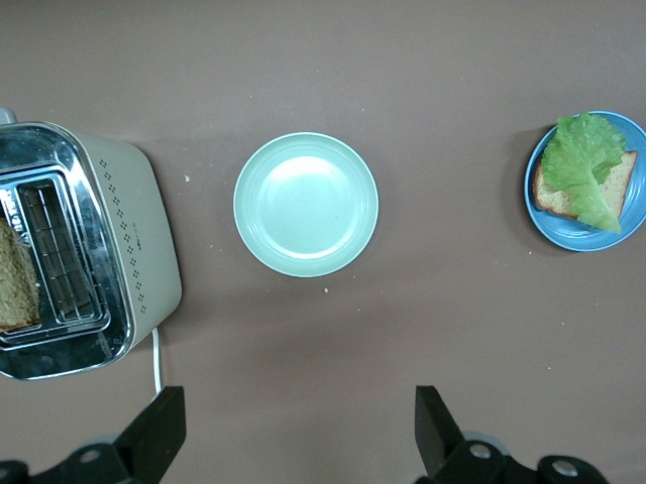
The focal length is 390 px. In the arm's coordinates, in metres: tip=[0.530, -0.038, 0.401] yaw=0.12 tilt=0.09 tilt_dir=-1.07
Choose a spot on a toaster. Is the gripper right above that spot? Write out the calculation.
Toaster: pixel (82, 199)
Where the gripper would land: (309, 242)
Gap right in the image ≈ -0.212 m
Gap up in the image ≈ 0.076 m
Image right, in the arm's axes = (cos(yaw), sin(yaw)) = (cos(0.12), sin(0.12)) = (0.993, 0.120)
Image up, in the arm's axes = (-sin(yaw), cos(yaw)) = (-0.120, 0.993)
Move = gap right × image right + gap up × image up = -0.212 × (0.993, 0.120) + 0.076 × (-0.120, 0.993) = (-0.220, 0.050) m
New position = tip + move = (0.530, -0.038) + (-0.220, 0.050) = (0.310, 0.012) m
Distance to move = √((-0.220)² + 0.050²) = 0.226 m
Lined up (within 0.02 m)? 0.226 ≥ 0.02, so no
